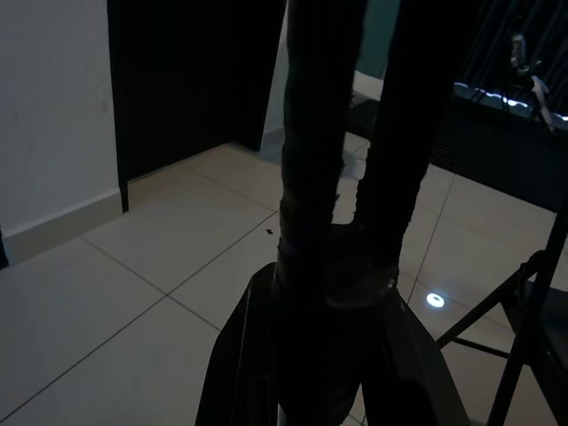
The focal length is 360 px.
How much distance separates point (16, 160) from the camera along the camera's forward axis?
0.809m

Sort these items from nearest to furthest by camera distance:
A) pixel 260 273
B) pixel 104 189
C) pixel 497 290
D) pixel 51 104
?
pixel 260 273
pixel 497 290
pixel 51 104
pixel 104 189

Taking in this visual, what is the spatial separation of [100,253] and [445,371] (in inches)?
41.98

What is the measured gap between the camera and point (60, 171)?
901mm

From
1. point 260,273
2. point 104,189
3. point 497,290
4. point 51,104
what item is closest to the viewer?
point 260,273

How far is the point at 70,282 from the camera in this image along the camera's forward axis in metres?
0.891

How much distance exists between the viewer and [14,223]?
2.824 feet

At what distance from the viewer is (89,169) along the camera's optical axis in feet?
3.170

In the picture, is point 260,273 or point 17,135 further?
point 17,135

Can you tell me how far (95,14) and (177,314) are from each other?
0.730m

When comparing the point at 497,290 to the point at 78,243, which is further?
the point at 78,243

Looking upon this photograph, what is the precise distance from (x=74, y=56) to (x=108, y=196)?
1.278ft

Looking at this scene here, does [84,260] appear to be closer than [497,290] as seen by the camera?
No

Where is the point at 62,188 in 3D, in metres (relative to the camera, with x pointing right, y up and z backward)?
(-0.573, 0.051, -0.924)

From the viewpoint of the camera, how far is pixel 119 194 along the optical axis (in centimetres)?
108.3

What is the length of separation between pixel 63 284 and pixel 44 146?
335mm

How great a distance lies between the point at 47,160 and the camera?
33.93 inches

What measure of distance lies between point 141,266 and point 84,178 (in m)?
0.281

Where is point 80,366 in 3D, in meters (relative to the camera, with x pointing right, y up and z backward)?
(-0.428, -0.330, -0.749)

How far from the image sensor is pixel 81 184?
96.6 centimetres

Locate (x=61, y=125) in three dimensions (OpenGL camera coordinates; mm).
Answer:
(-533, 197, -856)

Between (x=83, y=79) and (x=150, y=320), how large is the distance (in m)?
0.598

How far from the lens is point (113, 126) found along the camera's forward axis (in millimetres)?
969
